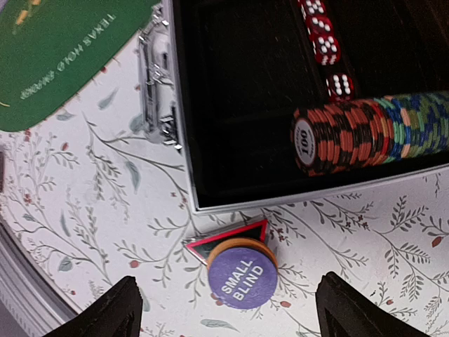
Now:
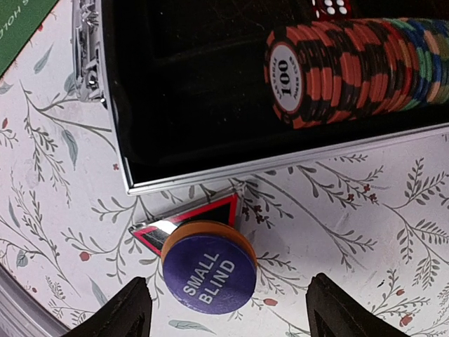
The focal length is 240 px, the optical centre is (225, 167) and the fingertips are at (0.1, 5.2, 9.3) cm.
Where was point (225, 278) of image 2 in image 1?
[255, 280]
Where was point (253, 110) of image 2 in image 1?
[281, 161]
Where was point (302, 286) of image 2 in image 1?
[310, 291]
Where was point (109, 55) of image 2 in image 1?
[187, 118]
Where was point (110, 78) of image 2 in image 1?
[187, 133]
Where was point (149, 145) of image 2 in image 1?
[211, 182]
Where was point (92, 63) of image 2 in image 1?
[168, 118]
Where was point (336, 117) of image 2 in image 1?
[336, 170]
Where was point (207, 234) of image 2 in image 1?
[244, 247]
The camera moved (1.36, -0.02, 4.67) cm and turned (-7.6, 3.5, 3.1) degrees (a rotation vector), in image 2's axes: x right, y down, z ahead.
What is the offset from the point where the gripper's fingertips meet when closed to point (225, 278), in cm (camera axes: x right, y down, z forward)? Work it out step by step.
Same point in image 1: (255, 280)
Lens distortion: too large to triangulate
Estimated depth ≈ 10.5 cm
Right of the camera ≈ 0.0 cm
Down from the camera ≈ 5.3 cm
From the fingertips = (right, down, depth) - fingertips = (0.0, 5.3, 10.5) - (0.1, 5.2, 9.3) = (-0.1, 0.1, 1.2) cm
Between the fingers? maybe
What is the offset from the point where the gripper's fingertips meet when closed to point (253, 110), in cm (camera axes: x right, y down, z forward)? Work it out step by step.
Same point in image 1: (281, 161)
Lens distortion: too large to triangulate
Estimated depth ≈ 10.5 cm
Right of the camera = (x - centre x) · depth / focal length = (253 - 225) · 10.5 / 240 = 1.2 cm
Down from the camera = (y - centre y) · depth / focal length = (110 - 167) · 10.5 / 240 = -2.5 cm
From the fingertips = (right, down, depth) - fingertips = (1.2, -2.5, 10.5) - (0.1, 5.2, 9.3) = (1.1, -7.7, 1.2) cm
Between the fingers? no
